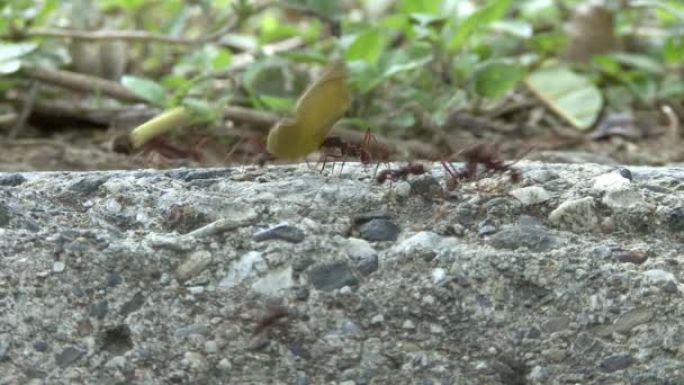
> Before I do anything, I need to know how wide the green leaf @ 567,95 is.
0.4 inches wide.
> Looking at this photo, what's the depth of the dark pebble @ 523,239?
7.6 inches from the camera.
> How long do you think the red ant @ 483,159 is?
About 0.5 inches.
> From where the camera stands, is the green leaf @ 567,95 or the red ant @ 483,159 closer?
That would be the red ant.
